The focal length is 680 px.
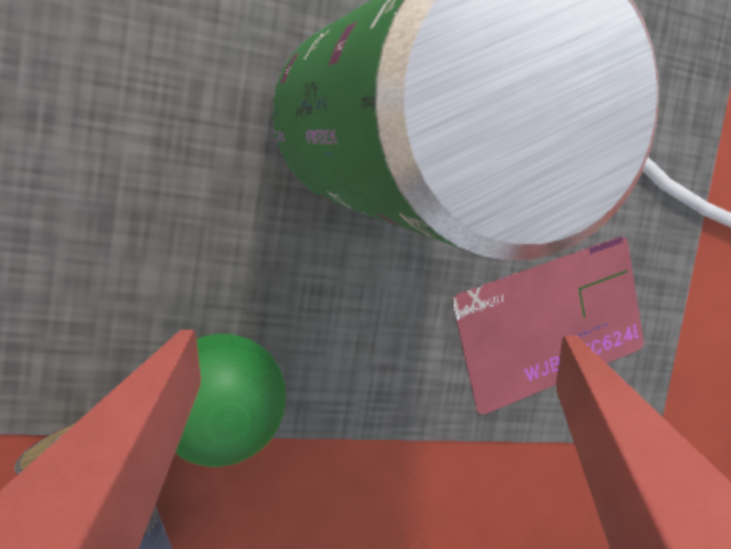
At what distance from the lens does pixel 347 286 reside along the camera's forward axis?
0.848 ft

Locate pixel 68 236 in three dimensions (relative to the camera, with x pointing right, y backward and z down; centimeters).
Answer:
(-9.7, -22.6, -1.3)

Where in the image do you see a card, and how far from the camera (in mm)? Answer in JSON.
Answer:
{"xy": [537, 317], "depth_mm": 286}

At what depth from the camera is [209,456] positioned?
0.704 feet

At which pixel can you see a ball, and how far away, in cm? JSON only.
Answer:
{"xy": [233, 402], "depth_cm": 21.0}

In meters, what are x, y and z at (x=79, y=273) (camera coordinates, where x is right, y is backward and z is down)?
(-0.094, -0.229, -0.001)

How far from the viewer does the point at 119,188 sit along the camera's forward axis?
22.8cm

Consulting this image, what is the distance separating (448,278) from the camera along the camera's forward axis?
0.888 ft

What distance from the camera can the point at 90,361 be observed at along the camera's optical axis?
236mm

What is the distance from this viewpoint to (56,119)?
21.8 centimetres

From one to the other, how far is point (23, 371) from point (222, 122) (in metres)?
0.105

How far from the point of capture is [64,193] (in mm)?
223

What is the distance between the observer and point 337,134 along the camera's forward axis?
0.517 ft

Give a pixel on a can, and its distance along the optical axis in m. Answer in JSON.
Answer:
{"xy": [480, 100], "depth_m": 0.129}
